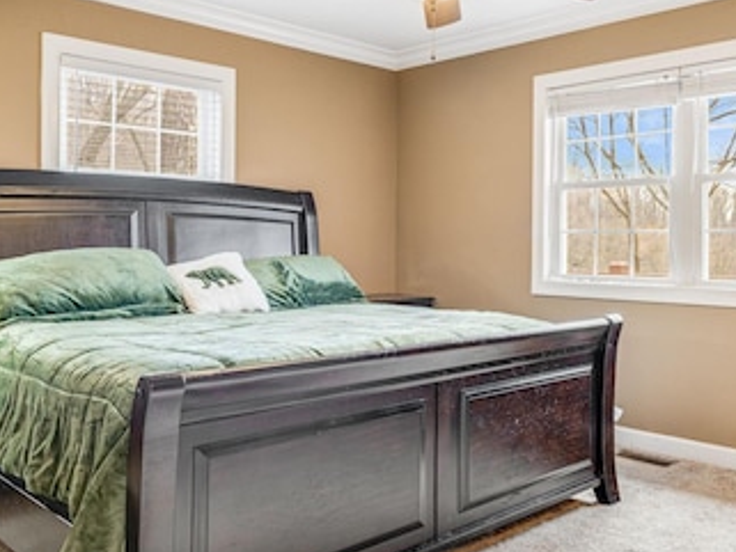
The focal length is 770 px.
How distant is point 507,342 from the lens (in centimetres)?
277

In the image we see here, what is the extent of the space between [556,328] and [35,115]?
2.85 metres

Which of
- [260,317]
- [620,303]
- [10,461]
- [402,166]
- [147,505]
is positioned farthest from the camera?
[402,166]

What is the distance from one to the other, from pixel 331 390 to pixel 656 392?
8.02 ft

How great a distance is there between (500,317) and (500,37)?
235 centimetres

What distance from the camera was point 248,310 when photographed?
3.83 meters

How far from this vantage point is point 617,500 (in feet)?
10.5

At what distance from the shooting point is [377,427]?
2415 millimetres

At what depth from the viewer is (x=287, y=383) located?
217 cm

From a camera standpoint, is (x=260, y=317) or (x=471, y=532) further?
(x=260, y=317)

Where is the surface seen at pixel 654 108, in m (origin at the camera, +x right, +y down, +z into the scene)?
(1.59, -0.93, 4.08)

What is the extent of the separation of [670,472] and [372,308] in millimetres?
1689

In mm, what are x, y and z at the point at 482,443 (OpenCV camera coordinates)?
(415, 599, 2738)

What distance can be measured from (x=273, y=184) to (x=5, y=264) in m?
1.80

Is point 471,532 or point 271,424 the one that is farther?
point 471,532

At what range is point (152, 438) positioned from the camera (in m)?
1.91

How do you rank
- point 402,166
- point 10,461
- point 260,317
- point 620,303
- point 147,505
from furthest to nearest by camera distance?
point 402,166 → point 620,303 → point 260,317 → point 10,461 → point 147,505

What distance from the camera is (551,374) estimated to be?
9.75 feet

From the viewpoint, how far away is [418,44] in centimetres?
524

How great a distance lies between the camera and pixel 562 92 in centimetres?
446

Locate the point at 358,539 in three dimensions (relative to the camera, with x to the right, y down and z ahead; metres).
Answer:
(-0.02, 0.80, 2.39)

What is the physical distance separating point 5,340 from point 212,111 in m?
2.21
